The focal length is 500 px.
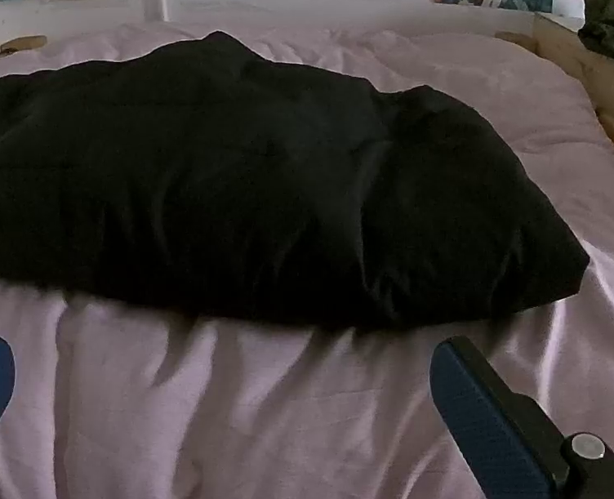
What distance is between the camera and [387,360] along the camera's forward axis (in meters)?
0.256

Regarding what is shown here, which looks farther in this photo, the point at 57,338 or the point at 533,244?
the point at 57,338

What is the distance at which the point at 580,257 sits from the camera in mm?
209

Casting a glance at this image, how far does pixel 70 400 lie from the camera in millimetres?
238

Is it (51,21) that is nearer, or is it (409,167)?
(409,167)

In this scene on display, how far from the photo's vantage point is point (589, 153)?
0.468 meters

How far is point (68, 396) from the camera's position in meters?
0.240

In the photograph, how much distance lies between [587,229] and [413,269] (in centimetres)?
21.0

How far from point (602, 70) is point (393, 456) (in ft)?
2.025

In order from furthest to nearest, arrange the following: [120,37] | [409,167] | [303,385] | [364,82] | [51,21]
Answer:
[51,21] > [120,37] > [364,82] > [409,167] > [303,385]

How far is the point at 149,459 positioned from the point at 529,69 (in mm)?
643

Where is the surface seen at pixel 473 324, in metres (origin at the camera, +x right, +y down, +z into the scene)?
(0.089, 0.041, 0.255)

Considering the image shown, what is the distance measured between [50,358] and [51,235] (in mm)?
72

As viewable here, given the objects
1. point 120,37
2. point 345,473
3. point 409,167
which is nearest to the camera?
point 345,473

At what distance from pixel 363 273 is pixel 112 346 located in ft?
0.479

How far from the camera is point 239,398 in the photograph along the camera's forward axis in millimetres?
244

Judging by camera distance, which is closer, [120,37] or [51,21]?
[120,37]

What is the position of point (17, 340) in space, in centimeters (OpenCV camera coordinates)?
(-16.9, 6.0, 25.9)

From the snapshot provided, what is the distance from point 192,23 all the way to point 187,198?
0.812 meters

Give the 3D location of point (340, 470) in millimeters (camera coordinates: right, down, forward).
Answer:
(19, 102, 215)

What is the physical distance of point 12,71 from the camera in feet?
2.039

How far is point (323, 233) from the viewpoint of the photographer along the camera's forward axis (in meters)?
0.232

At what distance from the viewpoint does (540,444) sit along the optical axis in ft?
0.249
